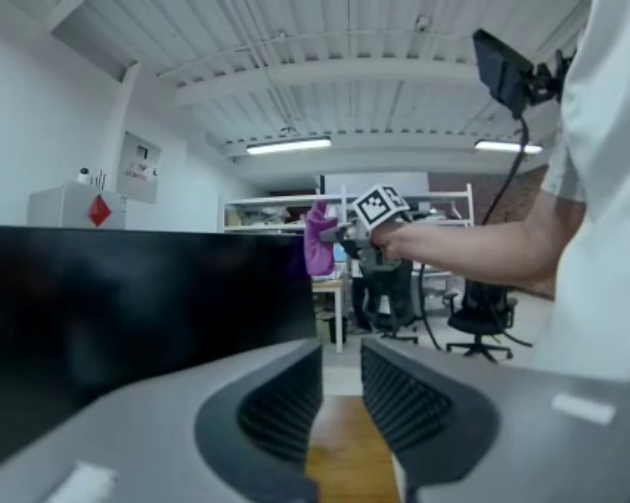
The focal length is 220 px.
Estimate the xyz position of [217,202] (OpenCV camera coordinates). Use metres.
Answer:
(-1.422, -0.692, 3.074)

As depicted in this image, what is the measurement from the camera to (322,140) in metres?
2.399

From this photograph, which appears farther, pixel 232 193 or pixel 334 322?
pixel 232 193

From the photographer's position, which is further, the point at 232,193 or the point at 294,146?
the point at 232,193

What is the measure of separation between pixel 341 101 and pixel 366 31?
1.032 metres

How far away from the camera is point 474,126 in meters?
2.446

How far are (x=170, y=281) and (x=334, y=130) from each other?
3279mm

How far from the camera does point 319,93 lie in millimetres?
2097

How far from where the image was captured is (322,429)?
438 millimetres

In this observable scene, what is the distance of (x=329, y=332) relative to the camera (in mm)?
2360

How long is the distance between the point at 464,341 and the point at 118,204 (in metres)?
3.073

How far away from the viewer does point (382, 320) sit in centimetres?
185.1

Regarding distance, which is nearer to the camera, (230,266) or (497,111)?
(230,266)

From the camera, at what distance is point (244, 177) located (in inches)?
142.44

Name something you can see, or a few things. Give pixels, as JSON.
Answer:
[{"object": "monitor", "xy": [99, 313]}]

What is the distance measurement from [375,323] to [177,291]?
6.093 feet

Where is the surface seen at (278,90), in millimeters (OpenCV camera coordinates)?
(-408, -1685, 2006)

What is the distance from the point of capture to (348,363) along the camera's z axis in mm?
1831
